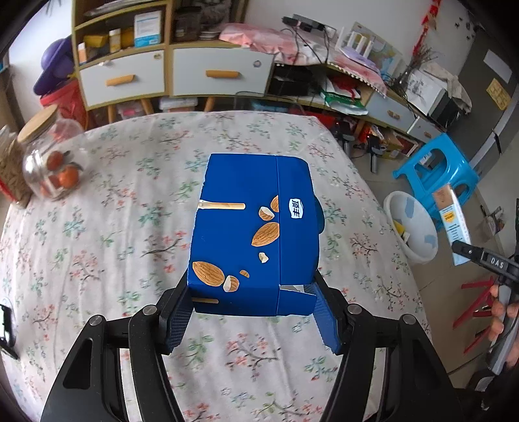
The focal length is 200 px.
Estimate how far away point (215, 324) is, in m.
0.181
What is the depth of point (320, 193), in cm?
30.3
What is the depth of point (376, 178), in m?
0.901
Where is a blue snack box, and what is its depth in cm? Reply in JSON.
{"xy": [256, 234], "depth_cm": 10.2}
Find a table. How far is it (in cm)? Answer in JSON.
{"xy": [97, 227], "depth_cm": 19.9}
